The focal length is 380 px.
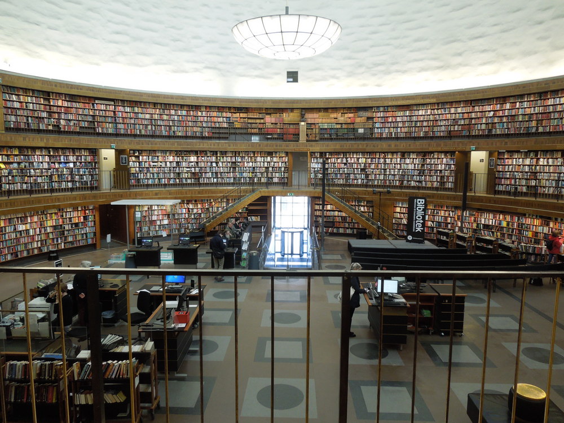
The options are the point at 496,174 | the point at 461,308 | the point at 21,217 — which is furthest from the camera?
the point at 496,174

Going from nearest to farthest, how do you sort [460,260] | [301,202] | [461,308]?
[461,308], [460,260], [301,202]

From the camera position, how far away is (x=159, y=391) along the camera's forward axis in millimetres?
4832

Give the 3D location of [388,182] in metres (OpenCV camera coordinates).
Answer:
(4.54, -1.24, 16.05)

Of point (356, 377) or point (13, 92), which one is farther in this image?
point (13, 92)

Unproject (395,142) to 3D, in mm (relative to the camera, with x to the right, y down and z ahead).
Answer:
(4623, -2801, 15359)

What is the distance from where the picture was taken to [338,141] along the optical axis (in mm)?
16703

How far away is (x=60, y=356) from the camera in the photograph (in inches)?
162

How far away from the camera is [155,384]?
4465mm

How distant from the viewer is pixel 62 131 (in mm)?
13367

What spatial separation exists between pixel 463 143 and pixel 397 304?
10.2 meters

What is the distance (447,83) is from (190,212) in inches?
471

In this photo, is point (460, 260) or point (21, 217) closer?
point (460, 260)

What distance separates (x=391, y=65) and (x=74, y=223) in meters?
13.0

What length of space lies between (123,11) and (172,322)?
9.45 m

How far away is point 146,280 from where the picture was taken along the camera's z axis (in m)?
9.81

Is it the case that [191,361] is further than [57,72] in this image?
No

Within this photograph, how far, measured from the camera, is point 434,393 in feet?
15.7

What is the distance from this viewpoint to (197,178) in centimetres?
1627

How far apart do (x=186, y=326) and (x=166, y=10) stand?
9.38 m

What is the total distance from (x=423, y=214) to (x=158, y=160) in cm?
1057

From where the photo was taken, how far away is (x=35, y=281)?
9.23 m

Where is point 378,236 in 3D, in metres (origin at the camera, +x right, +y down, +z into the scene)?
(3.46, 0.90, 13.43)
